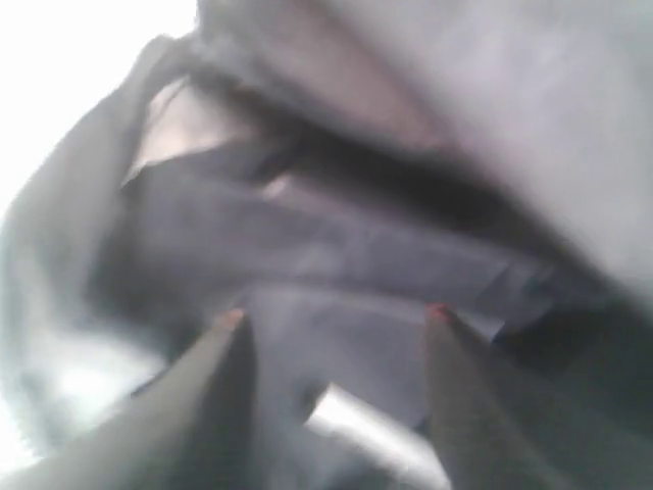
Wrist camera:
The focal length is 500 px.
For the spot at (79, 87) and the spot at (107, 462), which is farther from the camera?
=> spot at (79, 87)
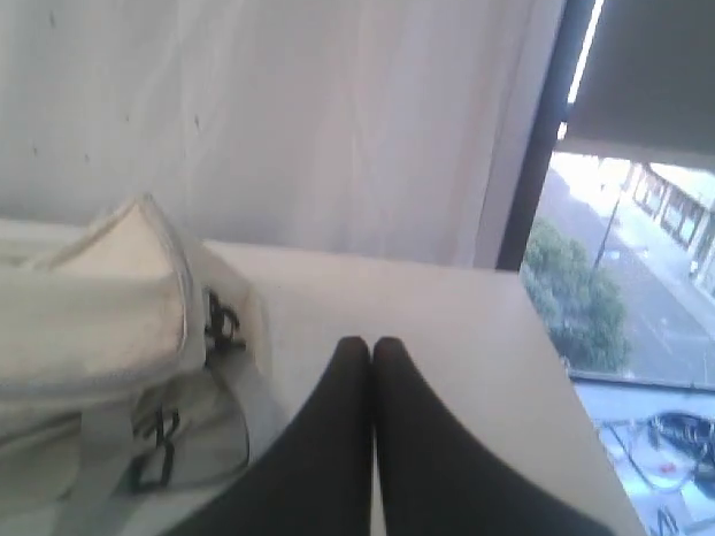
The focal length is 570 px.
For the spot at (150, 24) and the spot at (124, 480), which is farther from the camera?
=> spot at (150, 24)
